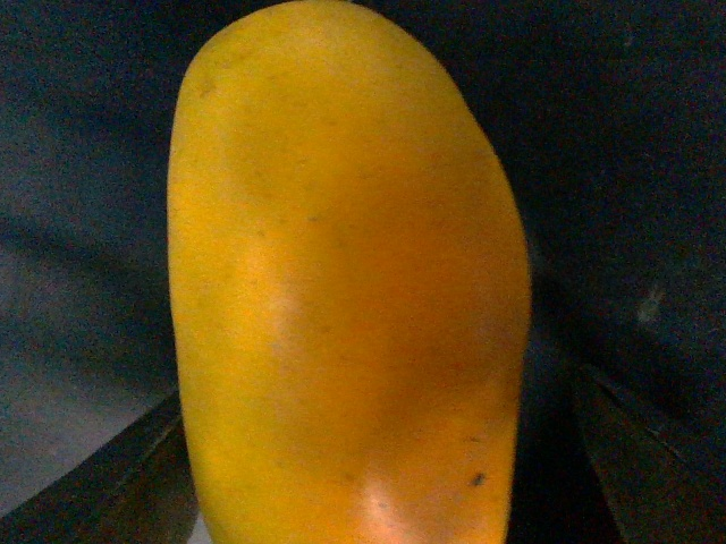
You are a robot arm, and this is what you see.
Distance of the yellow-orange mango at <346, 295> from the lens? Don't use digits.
Two inches

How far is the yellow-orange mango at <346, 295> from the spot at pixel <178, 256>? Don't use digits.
One inch

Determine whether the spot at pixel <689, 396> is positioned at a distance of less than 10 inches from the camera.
Yes

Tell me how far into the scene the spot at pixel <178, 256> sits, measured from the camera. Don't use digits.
Three inches

